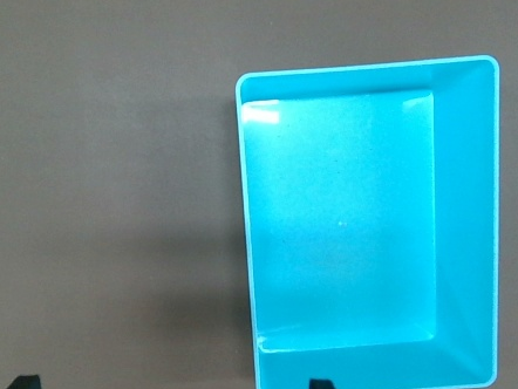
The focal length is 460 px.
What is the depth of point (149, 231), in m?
0.53
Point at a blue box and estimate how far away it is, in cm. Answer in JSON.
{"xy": [368, 162], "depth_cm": 51.9}
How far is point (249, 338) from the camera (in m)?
0.54
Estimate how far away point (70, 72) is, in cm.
50.4
